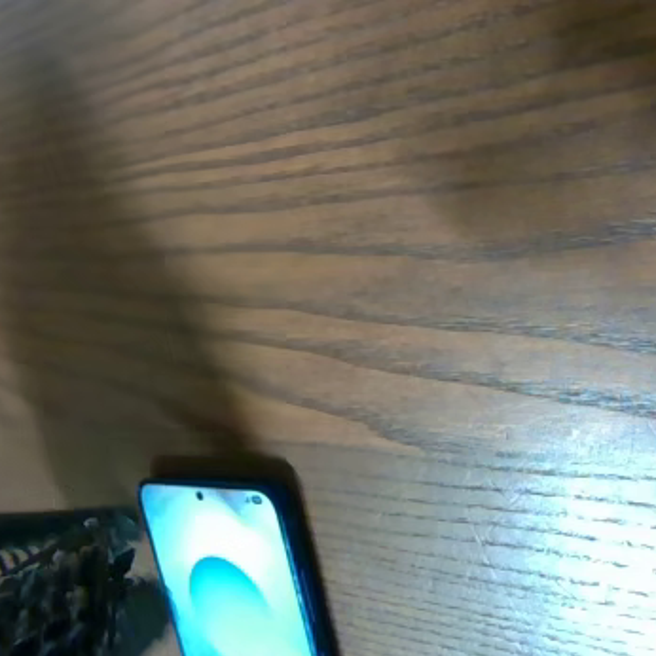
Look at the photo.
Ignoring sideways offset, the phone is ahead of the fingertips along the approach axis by 85 millimeters.
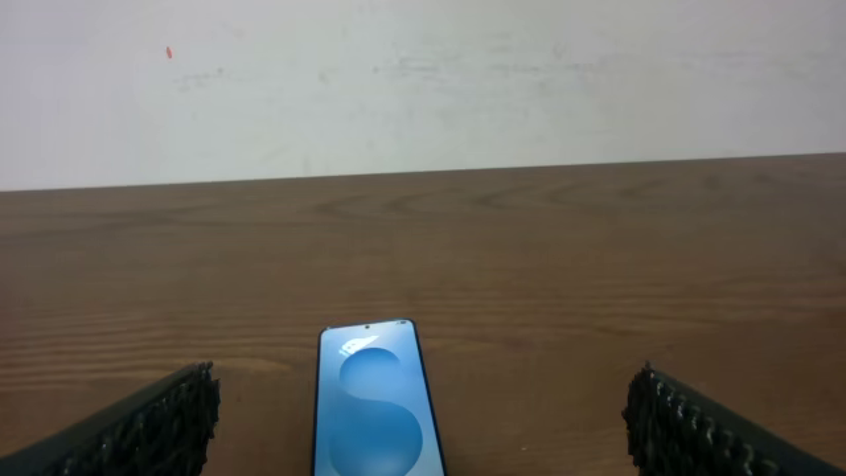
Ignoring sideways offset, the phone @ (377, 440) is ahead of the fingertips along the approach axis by 103 millimeters.
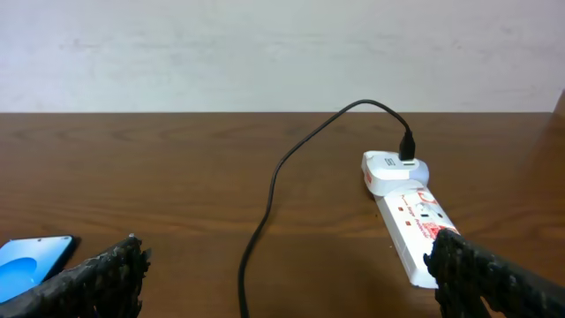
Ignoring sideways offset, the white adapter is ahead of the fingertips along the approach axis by 181 millimeters.
